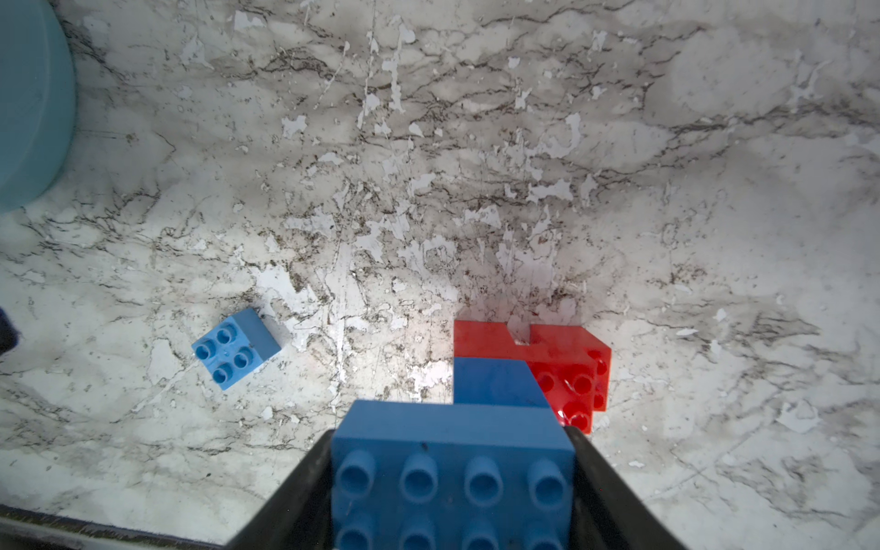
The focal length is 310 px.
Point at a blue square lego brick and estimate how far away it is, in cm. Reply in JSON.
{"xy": [239, 344], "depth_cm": 18.0}
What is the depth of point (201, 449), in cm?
21.1
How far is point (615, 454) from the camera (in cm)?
19.9
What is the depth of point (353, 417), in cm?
7.4
